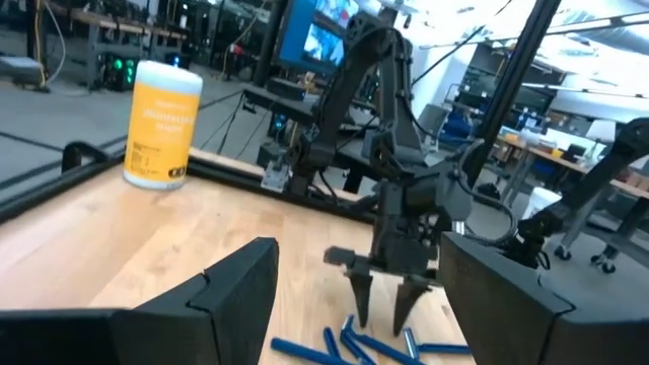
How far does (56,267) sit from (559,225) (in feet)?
3.110

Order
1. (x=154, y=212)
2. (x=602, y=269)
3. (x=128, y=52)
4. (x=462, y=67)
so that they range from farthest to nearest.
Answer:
(x=462, y=67) → (x=128, y=52) → (x=602, y=269) → (x=154, y=212)

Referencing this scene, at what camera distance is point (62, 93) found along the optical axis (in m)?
3.528

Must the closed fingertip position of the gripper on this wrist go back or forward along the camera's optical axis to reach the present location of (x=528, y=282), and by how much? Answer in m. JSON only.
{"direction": "back", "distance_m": 0.039}

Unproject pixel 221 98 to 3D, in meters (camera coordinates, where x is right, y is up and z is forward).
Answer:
(-1.614, 1.331, 5.016)

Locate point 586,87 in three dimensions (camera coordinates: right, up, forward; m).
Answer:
(3.961, 1.496, 4.954)

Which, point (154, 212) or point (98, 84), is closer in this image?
point (154, 212)

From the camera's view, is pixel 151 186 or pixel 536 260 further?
pixel 536 260

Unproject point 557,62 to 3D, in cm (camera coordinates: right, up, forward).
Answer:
(363.5, 194.9, 512.9)

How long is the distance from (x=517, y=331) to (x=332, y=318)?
39.7cm

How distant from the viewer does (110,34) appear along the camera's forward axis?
14.341ft

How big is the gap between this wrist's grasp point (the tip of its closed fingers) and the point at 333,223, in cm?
60.5

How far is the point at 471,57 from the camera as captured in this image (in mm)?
5182

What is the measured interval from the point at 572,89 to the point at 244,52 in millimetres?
5265

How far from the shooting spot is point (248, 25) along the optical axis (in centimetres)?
538.1

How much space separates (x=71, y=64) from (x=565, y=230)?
5082 mm

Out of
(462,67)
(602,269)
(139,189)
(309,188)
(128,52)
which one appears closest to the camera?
(139,189)

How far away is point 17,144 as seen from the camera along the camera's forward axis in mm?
2293

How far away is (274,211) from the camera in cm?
67.6

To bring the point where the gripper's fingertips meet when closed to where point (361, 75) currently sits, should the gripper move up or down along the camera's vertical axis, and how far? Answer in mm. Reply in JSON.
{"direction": "up", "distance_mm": 228}

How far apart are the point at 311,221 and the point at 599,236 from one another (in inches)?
154.74

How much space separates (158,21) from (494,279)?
6155mm

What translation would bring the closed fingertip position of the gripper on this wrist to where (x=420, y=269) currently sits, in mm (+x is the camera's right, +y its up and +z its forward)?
(111, -89, 317)

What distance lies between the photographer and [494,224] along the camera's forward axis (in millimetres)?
3905

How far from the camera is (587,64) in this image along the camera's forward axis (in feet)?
16.114

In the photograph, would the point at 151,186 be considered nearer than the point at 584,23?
Yes

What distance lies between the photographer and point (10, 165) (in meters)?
2.036
